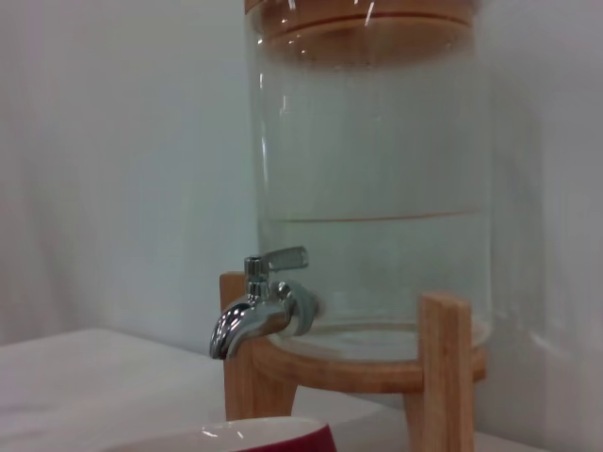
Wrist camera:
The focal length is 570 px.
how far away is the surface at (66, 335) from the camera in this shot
0.882 m

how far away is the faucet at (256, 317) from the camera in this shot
0.315 m

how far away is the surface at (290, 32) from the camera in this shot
0.316 m

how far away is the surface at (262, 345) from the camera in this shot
0.362 m

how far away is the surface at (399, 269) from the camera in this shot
0.325 m

